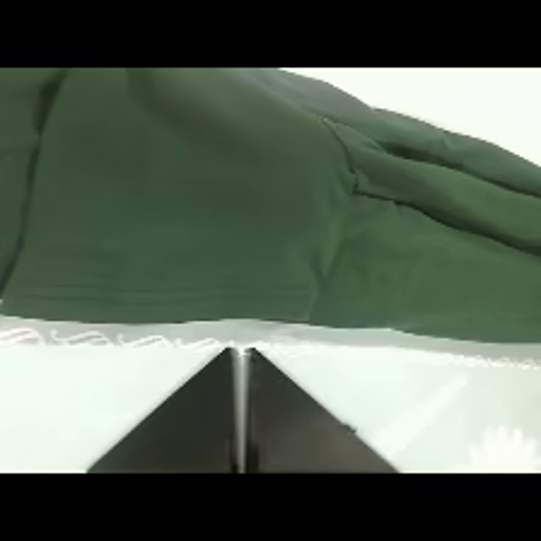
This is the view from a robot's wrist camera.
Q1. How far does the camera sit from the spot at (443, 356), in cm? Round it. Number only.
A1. 44

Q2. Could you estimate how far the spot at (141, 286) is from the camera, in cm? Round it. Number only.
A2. 29

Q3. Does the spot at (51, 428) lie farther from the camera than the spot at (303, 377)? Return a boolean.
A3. false

